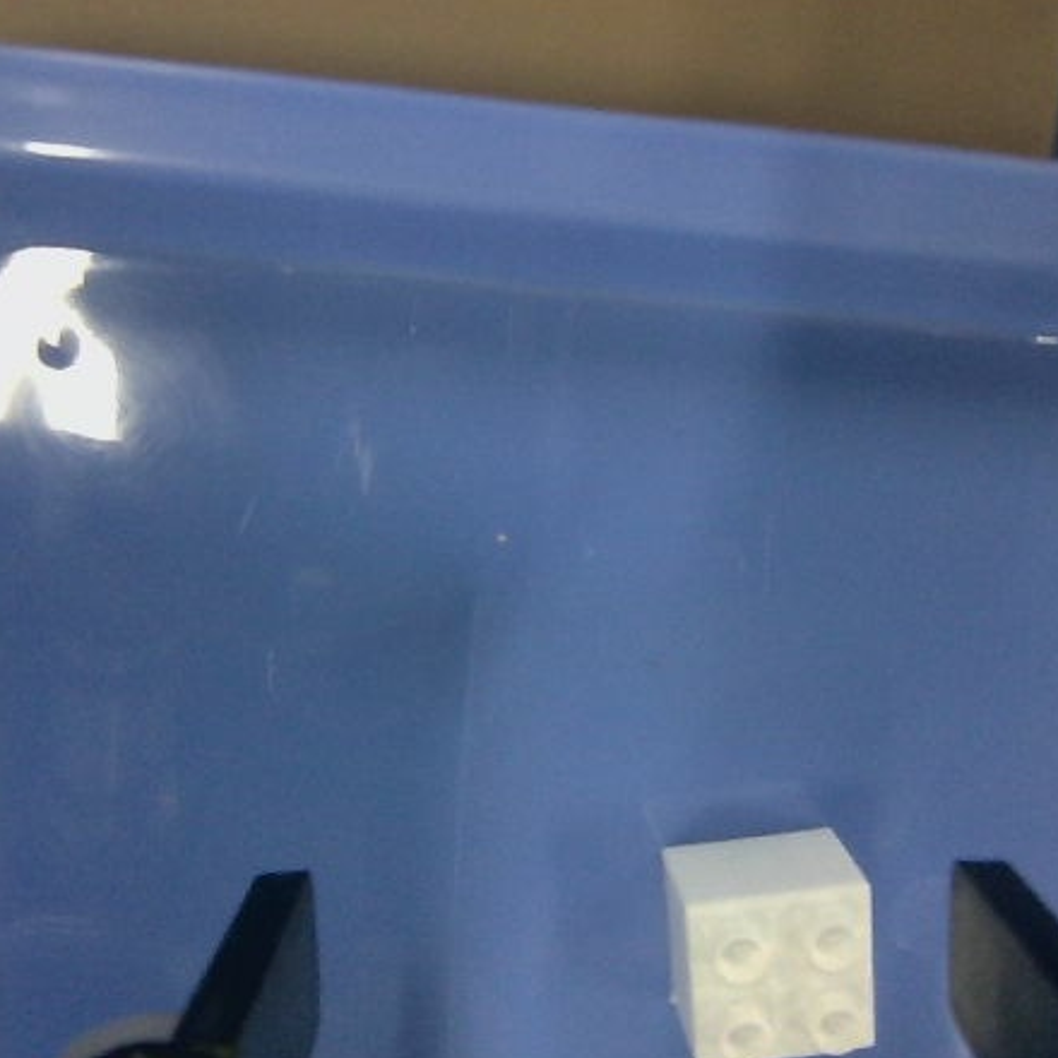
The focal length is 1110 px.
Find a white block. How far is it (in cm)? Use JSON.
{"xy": [768, 910], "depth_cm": 18.4}
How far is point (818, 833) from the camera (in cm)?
20.2
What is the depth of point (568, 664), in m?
0.194
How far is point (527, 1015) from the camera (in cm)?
20.9
